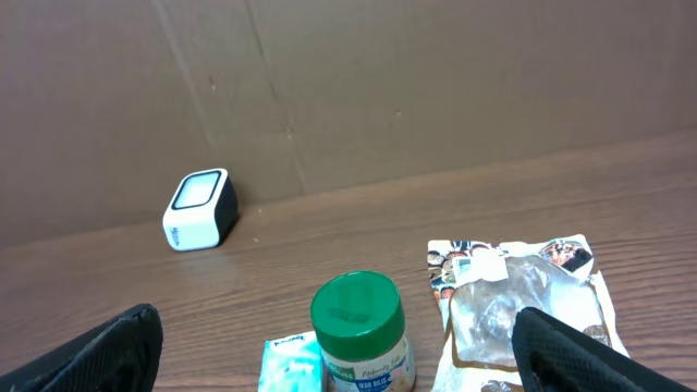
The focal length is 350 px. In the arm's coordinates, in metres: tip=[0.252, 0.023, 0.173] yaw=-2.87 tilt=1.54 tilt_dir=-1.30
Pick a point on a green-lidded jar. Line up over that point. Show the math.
Green-lidded jar: at (356, 311)
Going straight down, the gripper lands: below the image
Gap right in the image ≈ -0.016 m
Gap up in the image ≈ 0.110 m
Image right, in the arm's axes = (cos(yaw), sin(yaw)) = (cos(-2.87), sin(-2.87)) = (-0.963, -0.268)
Image up, in the arm's axes = (-sin(yaw), cos(yaw)) = (0.268, -0.963)
Move = gap right × image right + gap up × image up = -0.016 × (-0.963, -0.268) + 0.110 × (0.268, -0.963) = (0.045, -0.102) m
New position = tip + move = (0.252, 0.023) + (0.045, -0.102) = (0.297, -0.079) m
Length of the move = √(0.045² + (-0.102)²) = 0.111 m
Lined up before moving (within 0.02 m)? 0.111 ≥ 0.02, so no
